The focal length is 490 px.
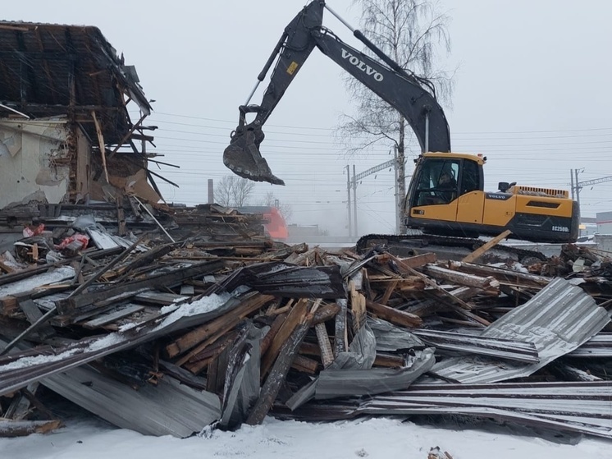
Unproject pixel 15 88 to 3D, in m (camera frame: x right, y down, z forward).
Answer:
(-8.29, -4.03, 14.12)

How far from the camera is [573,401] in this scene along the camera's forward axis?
4105 millimetres

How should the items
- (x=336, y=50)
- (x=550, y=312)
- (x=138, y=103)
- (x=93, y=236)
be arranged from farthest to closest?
(x=138, y=103) → (x=336, y=50) → (x=93, y=236) → (x=550, y=312)

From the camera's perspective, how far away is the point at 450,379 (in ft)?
15.5

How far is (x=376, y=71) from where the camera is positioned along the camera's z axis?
36.4 ft

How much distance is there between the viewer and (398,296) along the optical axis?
6277mm

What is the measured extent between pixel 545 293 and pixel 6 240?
32.5 feet

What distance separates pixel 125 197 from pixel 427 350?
953 centimetres

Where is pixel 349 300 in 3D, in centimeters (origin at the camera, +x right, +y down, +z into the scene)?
(49, 80, 551)

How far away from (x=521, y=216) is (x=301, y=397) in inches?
287

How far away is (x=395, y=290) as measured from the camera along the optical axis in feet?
20.2

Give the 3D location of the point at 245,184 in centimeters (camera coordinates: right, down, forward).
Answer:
(-673, -504, 5516)

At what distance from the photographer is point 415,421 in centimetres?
428

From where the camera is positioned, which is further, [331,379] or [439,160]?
[439,160]

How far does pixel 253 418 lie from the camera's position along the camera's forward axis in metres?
4.19

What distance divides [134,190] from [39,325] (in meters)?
11.5

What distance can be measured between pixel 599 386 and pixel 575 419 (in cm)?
57

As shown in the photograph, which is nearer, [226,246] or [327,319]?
[327,319]

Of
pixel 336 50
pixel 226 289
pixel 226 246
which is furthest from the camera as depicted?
pixel 336 50

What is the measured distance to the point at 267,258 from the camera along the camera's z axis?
672 cm

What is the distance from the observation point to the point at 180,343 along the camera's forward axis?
173 inches

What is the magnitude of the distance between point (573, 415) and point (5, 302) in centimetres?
502

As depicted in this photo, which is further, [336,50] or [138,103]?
[138,103]
